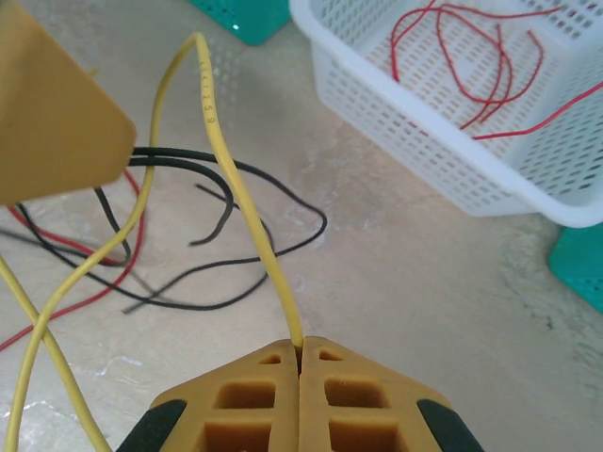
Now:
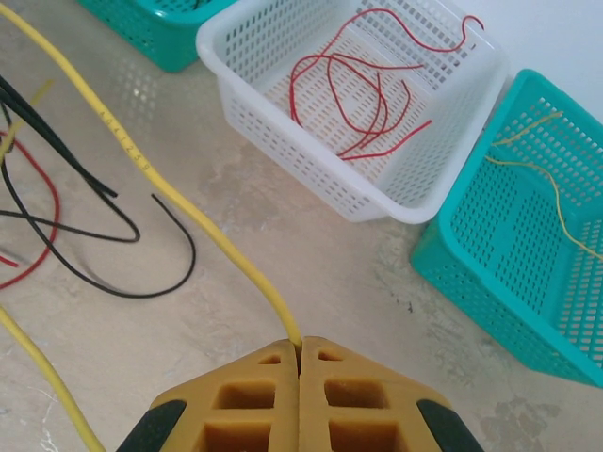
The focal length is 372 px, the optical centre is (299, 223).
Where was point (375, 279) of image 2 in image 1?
[503, 287]
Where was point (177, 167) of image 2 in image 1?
[265, 156]
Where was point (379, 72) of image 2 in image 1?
[498, 22]
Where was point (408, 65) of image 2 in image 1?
[537, 10]
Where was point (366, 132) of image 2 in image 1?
[485, 101]
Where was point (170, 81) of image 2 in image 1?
[252, 55]
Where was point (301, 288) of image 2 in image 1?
[414, 299]
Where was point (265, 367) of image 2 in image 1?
on the gripper
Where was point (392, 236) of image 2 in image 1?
[523, 232]
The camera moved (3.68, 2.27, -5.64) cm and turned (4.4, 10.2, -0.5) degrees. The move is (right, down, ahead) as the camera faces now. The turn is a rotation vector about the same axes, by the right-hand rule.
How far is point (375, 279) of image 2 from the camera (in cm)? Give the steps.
Same point in image 1: (503, 287)
Lens distortion: small
Corrected for the turn = (503, 287) rotated by (-4.4, -10.2, 0.5) degrees = (426, 312)
Parallax in x = 426 − 375 = 51 px
Pixels from centre = 426 − 299 = 127 px
Depth = (focal length × move right − pixels from centre × move ahead) ÷ parallax = (372 × 3.68 − 127 × (-5.64)) ÷ 51 = (1368.96 − (-716.28)) ÷ 51 = 2085.24 ÷ 51 = 40.9 cm
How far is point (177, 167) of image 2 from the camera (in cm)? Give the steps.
Same point in image 1: (265, 156)
Lens distortion: small
Corrected for the turn = (265, 156) rotated by (-4.4, -10.2, 0.5) degrees = (198, 183)
Parallax in x = 198 − 177 = 21 px
Pixels from centre = 198 − 299 = -101 px
Depth = (focal length × move right − pixels from centre × move ahead) ÷ parallax = (372 × 3.68 − (-101) × (-5.64)) ÷ 21 = (1368.96 − 569.64) ÷ 21 = 799.32 ÷ 21 = 38.1 cm
